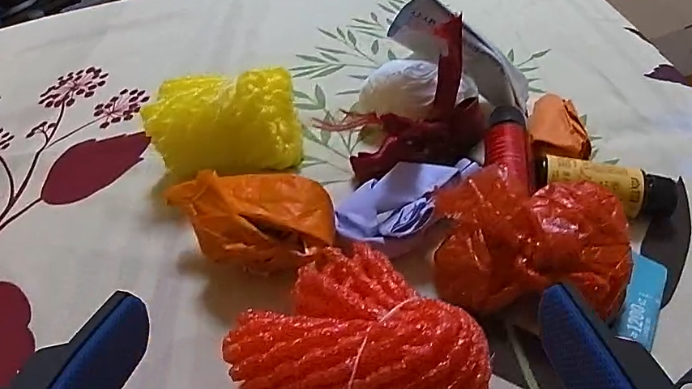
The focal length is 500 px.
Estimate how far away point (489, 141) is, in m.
0.225
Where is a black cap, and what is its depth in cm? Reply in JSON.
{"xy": [660, 190], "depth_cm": 19.2}
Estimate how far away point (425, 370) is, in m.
0.115
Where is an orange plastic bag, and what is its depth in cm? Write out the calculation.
Position in the image: (264, 223)
Opposite edges: (189, 220), (334, 224)
Size in the image = sqrt((334 - 189)**2 + (224 - 220)**2) = 145 px
True size ~ 5.4 cm
Distance = focal length * true size / size in the image = 500 * 5.4 / 145 = 18.6 cm
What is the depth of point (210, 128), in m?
0.217
